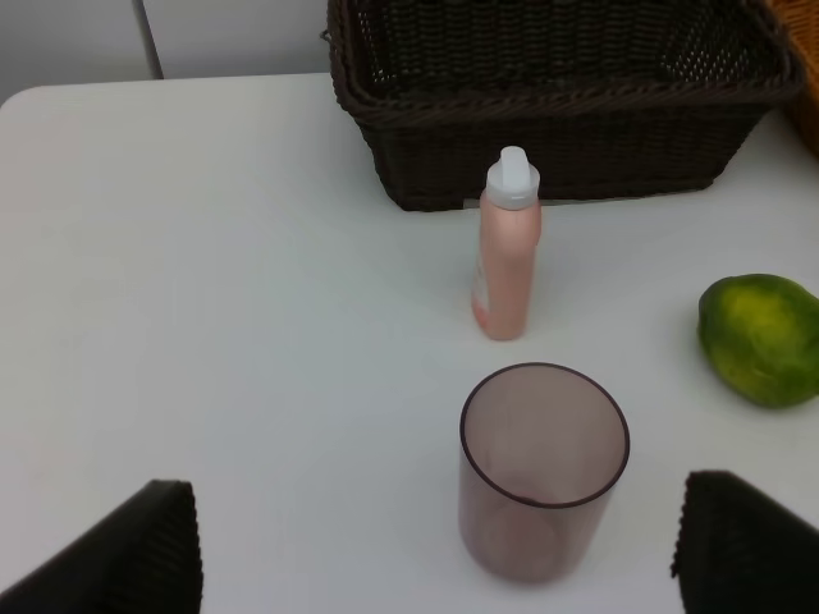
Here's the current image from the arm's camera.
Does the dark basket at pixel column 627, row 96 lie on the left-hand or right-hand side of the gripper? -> right
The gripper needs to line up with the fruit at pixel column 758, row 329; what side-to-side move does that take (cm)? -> right: 18 cm
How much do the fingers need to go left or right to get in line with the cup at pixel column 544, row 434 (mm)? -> right: 59 mm
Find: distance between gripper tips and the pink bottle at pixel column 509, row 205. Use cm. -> approx. 30 cm
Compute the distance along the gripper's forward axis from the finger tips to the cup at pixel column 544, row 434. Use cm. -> approx. 21 cm
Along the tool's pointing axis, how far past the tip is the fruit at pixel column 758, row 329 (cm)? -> approx. 27 cm
